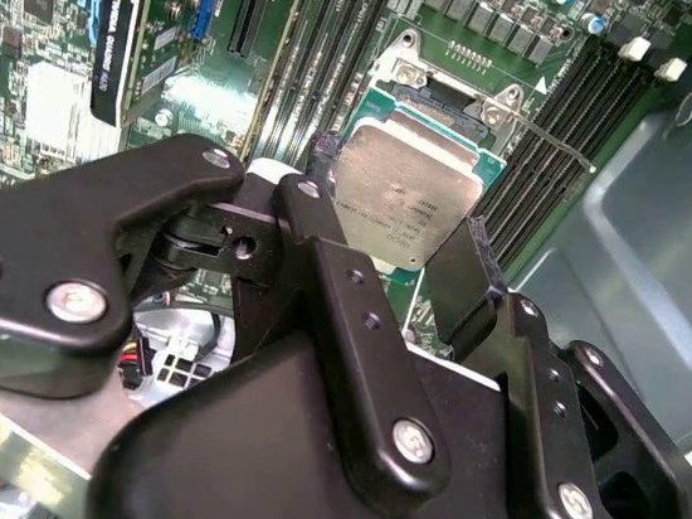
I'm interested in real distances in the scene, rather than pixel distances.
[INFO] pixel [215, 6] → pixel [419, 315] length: 20.2cm
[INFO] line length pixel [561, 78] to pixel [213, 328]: 25.9cm
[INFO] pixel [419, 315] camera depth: 31.4cm
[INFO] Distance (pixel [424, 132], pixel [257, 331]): 7.3cm
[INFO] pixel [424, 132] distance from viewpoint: 13.8cm
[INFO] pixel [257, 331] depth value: 10.2cm
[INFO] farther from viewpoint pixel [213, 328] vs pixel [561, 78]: pixel [213, 328]
